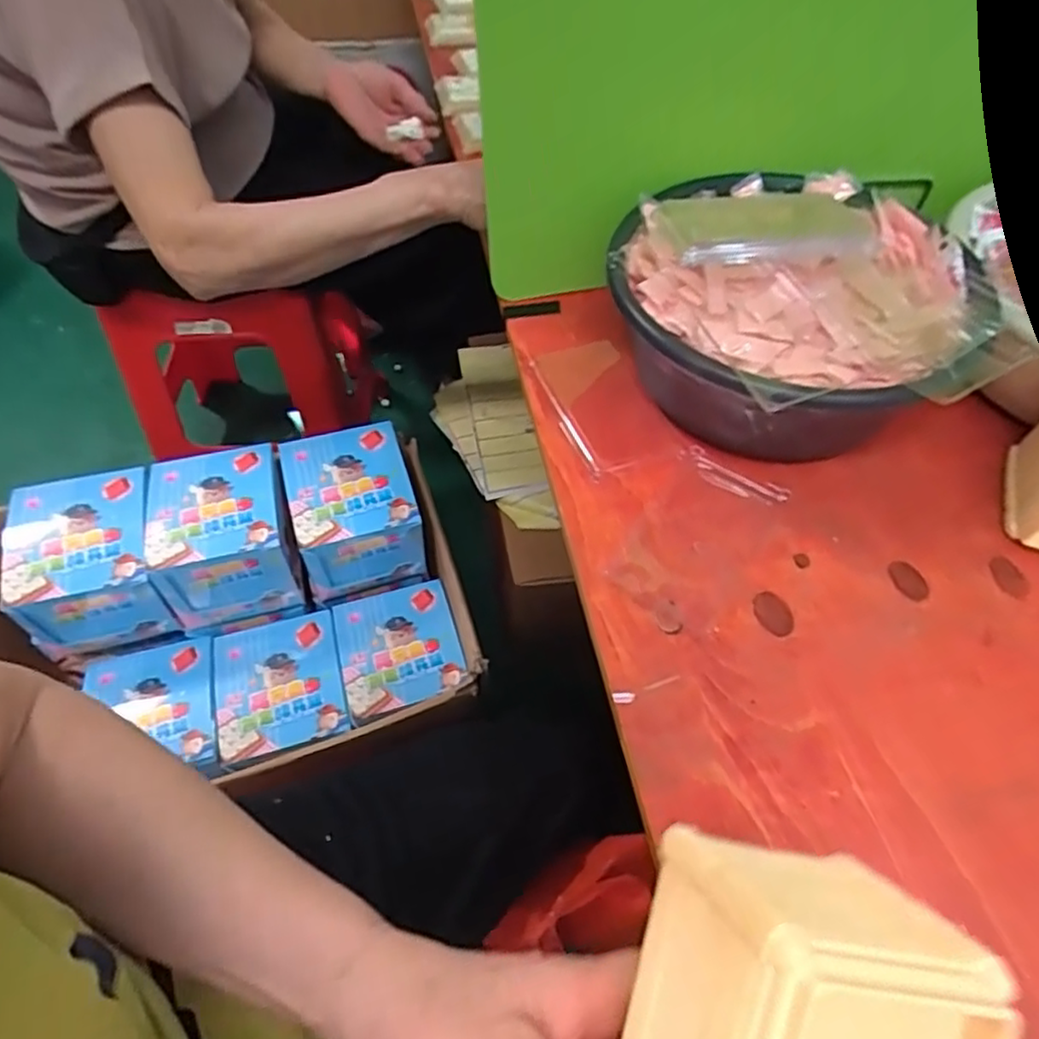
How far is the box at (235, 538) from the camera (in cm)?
83.8
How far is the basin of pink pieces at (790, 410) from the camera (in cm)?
52.2
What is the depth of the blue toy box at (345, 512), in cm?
87.2
